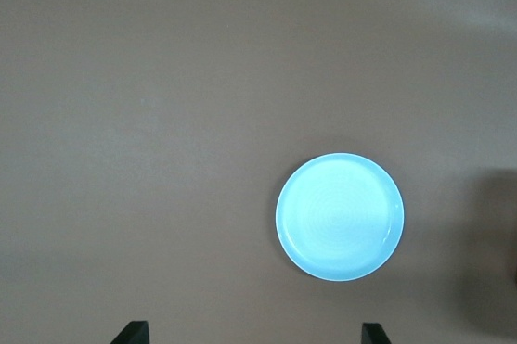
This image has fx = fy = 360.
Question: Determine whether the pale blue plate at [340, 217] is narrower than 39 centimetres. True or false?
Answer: true

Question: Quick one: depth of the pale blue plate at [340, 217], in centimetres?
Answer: 53.4 centimetres

